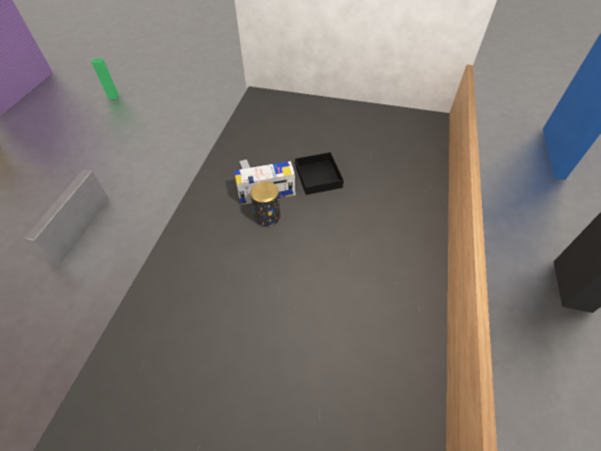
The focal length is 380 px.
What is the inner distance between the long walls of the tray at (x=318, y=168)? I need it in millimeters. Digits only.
112
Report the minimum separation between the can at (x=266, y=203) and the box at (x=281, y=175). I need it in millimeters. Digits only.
26
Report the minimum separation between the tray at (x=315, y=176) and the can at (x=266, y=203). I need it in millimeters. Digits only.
100
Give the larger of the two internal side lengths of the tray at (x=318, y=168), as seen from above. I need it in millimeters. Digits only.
125
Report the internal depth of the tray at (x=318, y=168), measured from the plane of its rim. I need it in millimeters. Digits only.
31
